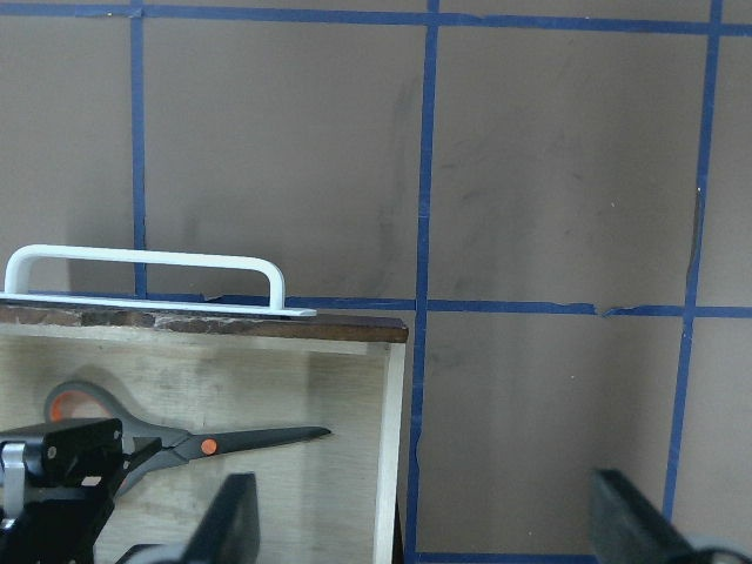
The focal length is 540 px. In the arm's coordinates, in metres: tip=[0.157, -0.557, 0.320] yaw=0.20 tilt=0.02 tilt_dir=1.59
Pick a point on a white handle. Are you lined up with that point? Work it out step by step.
White handle: at (25, 257)
Where the gripper would land: (398, 362)
Offset right in the image ≈ -0.223 m
Offset up in the image ≈ 0.066 m
Image right, in the arm's axes = (cos(yaw), sin(yaw)) = (cos(0.20), sin(0.20)) = (0.980, 0.199)
Image up, in the arm's axes = (-sin(yaw), cos(yaw)) = (-0.199, 0.980)
Move = offset right × image right + offset up × image up = -0.223 × (0.980, 0.199) + 0.066 × (-0.199, 0.980) = (-0.232, 0.020) m
New position = tip + move = (0.157, -0.557) + (-0.232, 0.020) = (-0.075, -0.537) m
Length of the move = √((-0.232)² + 0.020²) = 0.233 m
Lined up (within 0.02 m)? 0.233 ≥ 0.02, so no
